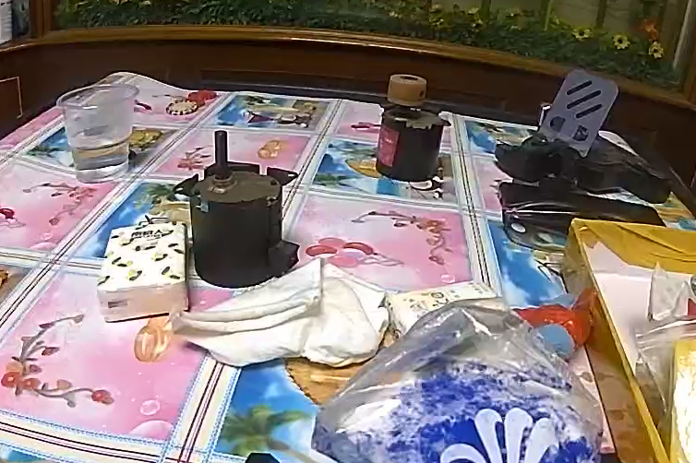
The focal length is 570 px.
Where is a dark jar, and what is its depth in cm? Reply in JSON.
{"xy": [407, 141], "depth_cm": 49.3}
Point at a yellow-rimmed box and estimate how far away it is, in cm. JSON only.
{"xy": [678, 247], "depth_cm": 41.0}
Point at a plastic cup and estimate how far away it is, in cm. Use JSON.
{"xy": [98, 132], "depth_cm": 41.2}
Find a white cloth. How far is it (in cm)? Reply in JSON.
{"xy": [290, 321], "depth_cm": 28.8}
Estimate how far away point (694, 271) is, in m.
0.417
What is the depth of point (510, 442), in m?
0.096
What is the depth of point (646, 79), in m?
1.374
